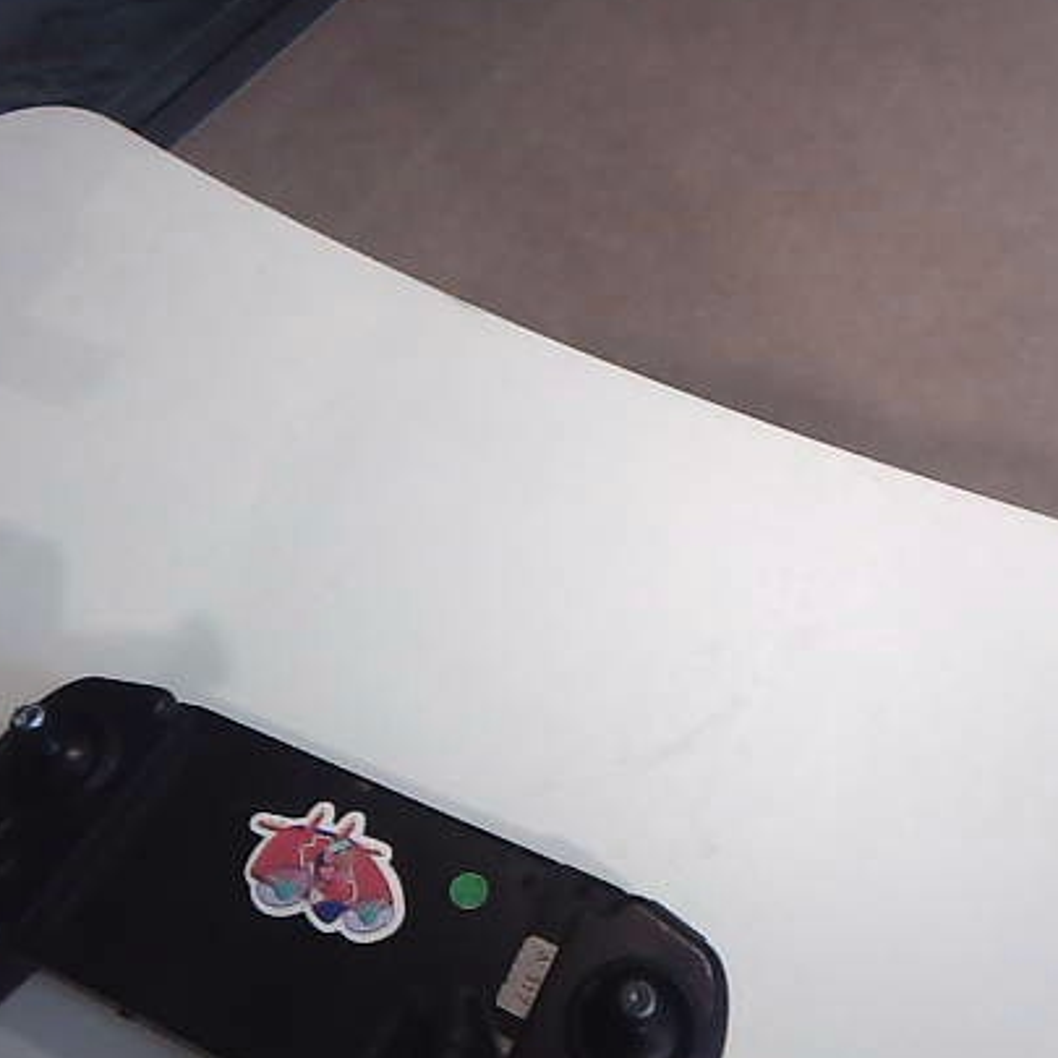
Judging from the image, the red sticker is about 4.3 cm long.
The physical width of the red sticker comes out to 3.0 cm.
The distance between the lens and the red sticker is 31.4 cm.
The distance between the lens and the controller is 30.5 cm.
